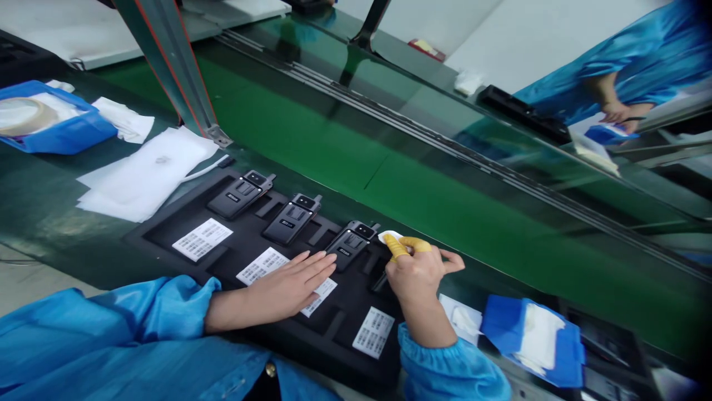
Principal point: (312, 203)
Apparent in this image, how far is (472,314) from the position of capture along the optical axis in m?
0.36

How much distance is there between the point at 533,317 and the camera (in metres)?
0.33

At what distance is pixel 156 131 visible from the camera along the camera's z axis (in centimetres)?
37.5

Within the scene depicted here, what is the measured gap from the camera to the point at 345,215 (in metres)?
0.39

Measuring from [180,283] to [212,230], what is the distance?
112 millimetres

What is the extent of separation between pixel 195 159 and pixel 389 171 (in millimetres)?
474

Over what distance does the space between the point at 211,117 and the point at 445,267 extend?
523 millimetres

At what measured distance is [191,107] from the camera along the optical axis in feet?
1.00

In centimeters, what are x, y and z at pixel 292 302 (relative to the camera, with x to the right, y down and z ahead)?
(-2.7, 17.5, 23.8)

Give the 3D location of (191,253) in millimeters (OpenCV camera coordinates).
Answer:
(-198, 108, 293)

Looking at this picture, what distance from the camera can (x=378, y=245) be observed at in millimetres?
337

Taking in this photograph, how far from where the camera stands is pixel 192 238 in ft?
0.99

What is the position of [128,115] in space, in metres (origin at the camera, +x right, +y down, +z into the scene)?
(-0.380, -0.239, 0.368)

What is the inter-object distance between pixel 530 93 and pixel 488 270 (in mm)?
1353

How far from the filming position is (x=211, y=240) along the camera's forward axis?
30.7cm

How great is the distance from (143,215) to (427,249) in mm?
456

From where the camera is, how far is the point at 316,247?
334 mm

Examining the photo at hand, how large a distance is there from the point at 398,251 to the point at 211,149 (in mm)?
432
